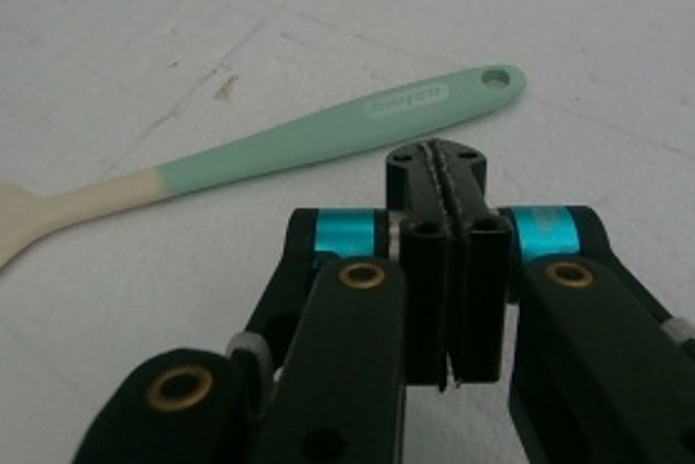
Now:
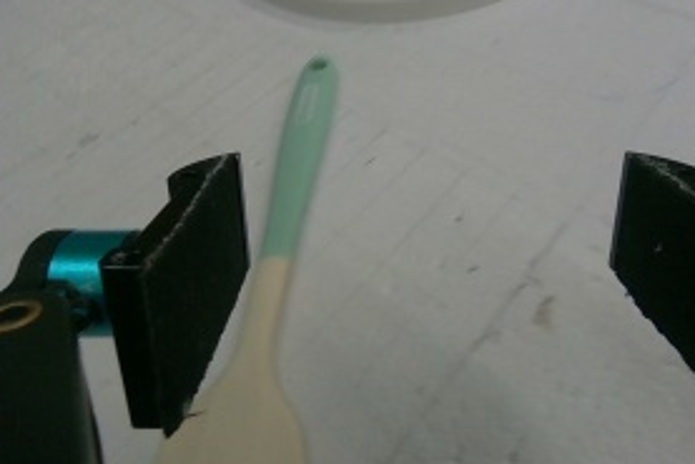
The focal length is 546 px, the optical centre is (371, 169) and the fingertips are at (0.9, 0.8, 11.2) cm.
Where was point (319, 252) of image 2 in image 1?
[44, 70]
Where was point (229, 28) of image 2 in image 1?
out of view
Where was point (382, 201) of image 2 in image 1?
[110, 25]
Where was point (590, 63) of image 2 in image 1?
out of view
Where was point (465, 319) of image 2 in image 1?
[157, 104]
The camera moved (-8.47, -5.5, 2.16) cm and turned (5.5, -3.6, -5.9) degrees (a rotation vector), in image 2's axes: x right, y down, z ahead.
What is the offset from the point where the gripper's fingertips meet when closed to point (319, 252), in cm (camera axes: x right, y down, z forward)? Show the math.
Same point in image 1: (44, 70)
Lens distortion: small
With the camera's turn undone = (44, 70) rotated by (-5.5, 3.6, 5.9) degrees = (102, 96)
Parallax in x = 102 - 319 = -217 px
Pixels from centre = 102 - 371 = -269 px
Depth = (focal length × move right - pixels from centre × move ahead) / parallax = (546 × (-8.47) - (-269) × 2.16) / (-217) = (-4624.62 - (-581.04)) / (-217) = -4043.58 / (-217) = 18.6 cm
Right of the camera = (x - centre x) × depth / focal length = (319 - 371) × 18.6 / 546 = -1.8 cm
Down from the camera = (y - centre y) × depth / focal length = (252 - 169) × 18.6 / 546 = 2.8 cm
From the fingertips = (right, down, depth) - fingertips = (-1.8, 2.8, 18.6) - (0.9, 0.8, 11.2) = (-2.7, 2.0, 7.4) cm
Between the fingers? no
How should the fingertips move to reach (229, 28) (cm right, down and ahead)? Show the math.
Same point in image 1: out of view, so can't triangulate
Depth ≈ 27.9 cm
Right of the camera = (x - centre x) × depth / focal length = (229 - 371) × 27.9 / 546 = -7.3 cm
Down from the camera = (y - centre y) × depth / focal length = (28 - 169) × 27.9 / 546 = -7.2 cm
From the fingertips = (right, down, depth) - fingertips = (-7.3, -7.2, 27.9) - (0.9, 0.8, 11.2) = (-8.2, -8.0, 16.7) cm
Between the fingers? no
